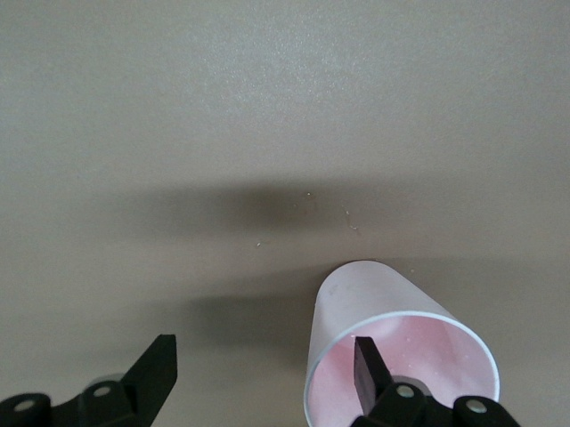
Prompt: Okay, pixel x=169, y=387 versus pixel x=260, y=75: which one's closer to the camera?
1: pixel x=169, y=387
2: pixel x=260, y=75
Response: 1

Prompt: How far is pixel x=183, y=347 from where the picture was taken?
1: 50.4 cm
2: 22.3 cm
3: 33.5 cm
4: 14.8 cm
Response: 2

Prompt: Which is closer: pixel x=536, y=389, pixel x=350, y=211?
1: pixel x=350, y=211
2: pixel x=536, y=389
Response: 1

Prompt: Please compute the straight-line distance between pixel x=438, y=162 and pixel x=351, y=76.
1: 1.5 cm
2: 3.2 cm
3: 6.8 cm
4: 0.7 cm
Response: 3

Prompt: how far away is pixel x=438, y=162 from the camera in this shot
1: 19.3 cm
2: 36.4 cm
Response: 1

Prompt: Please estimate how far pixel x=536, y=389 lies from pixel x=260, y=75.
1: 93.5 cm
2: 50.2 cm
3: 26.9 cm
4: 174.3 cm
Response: 3

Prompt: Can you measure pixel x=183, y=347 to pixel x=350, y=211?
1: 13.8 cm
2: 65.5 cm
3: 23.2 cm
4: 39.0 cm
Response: 1

